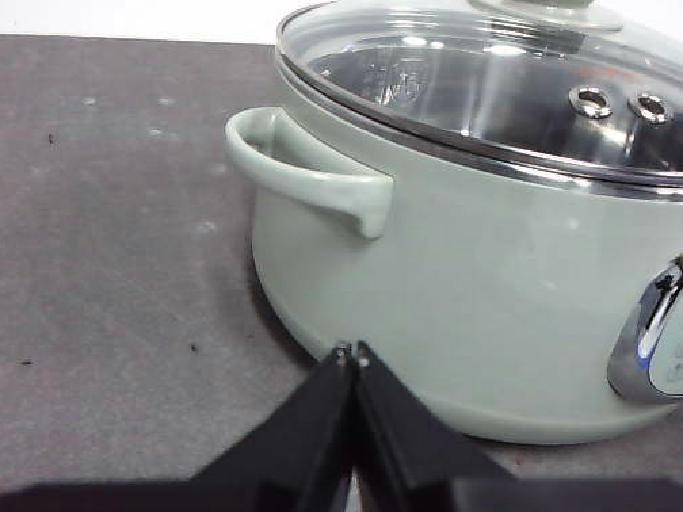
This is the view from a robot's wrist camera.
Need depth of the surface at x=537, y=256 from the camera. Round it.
21 cm
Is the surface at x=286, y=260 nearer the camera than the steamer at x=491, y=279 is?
no
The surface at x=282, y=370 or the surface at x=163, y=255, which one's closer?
the surface at x=282, y=370
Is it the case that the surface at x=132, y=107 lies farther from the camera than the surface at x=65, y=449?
yes
